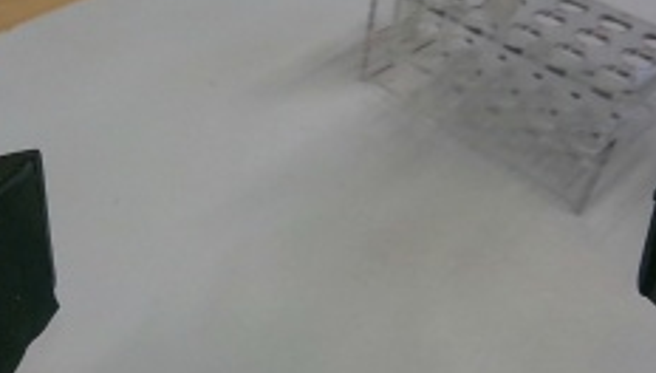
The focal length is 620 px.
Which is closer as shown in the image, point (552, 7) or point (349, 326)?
point (349, 326)

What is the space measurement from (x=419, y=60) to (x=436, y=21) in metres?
0.032

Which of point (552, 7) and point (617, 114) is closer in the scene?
point (617, 114)

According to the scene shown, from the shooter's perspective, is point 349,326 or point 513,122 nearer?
point 349,326

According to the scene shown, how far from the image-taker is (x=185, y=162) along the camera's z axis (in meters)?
0.323

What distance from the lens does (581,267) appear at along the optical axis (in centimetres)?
29.7

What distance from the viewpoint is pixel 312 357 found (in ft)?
0.821

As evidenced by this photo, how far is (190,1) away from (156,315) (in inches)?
10.70

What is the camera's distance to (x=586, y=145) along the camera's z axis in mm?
315

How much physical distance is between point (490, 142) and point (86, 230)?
0.724ft

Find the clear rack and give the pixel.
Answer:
[541, 74]

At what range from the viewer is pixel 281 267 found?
0.281 meters

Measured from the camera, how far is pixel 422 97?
368 mm

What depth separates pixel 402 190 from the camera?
1.058 ft

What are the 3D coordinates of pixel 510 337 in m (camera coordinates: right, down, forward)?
(0.076, 0.063, 0.266)

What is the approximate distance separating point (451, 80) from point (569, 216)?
95 mm

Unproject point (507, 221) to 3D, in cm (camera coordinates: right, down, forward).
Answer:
(8.9, 1.7, 31.4)

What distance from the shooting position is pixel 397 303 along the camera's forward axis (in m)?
0.273
